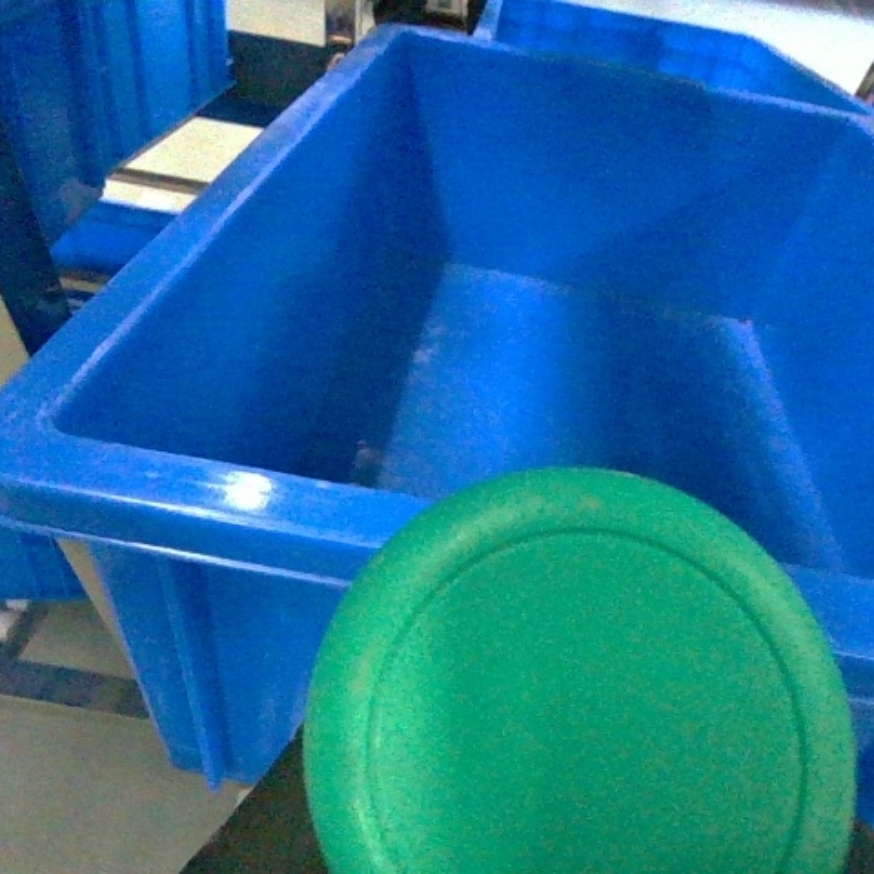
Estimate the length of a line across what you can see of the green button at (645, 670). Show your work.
Real span ~ 5.0 cm
Opposite edges: (314, 670), (840, 670)
Span in the image = 840 - 314 = 526 px
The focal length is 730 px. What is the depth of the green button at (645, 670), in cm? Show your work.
Depth = focal length * real span / span in the image = 730 * 5.0 / 526 = 6.9 cm
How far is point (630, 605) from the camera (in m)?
0.066
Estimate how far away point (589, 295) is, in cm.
61.1
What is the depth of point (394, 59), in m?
0.487
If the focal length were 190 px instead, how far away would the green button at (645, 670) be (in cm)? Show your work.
Depth = focal length * real span / span in the image = 190 * 5.0 / 526 = 1.8 cm
